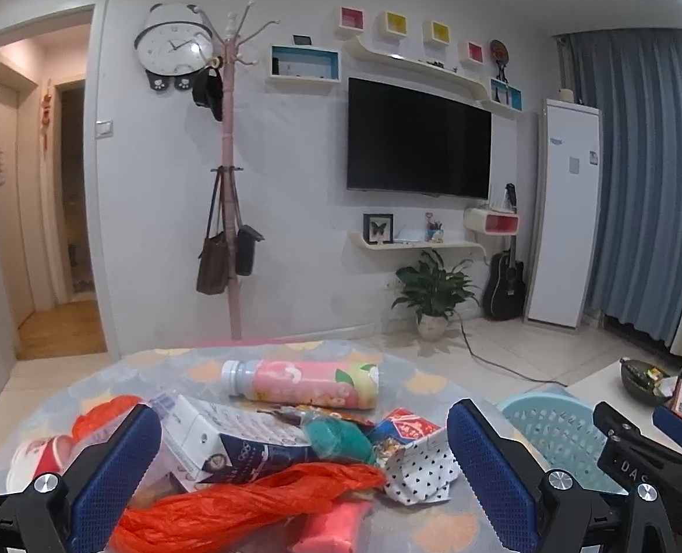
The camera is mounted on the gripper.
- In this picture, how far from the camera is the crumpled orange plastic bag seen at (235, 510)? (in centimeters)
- Looks like 17.1 centimeters.
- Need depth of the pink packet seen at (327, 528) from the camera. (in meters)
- Close to 0.199 meters.
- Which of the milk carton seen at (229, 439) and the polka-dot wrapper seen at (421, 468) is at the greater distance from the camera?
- That's the polka-dot wrapper.
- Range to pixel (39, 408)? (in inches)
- 11.8 inches.
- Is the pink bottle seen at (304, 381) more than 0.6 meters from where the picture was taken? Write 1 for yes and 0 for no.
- 0
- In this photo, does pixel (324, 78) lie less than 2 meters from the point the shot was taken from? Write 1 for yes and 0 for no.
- 1
